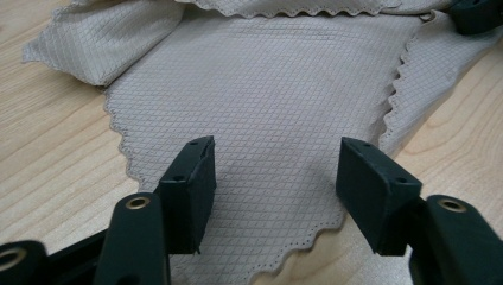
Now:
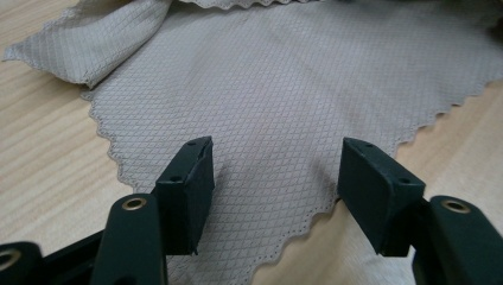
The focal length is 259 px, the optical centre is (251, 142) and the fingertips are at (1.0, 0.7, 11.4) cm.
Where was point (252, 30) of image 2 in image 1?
[272, 36]
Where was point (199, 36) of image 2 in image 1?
[217, 38]
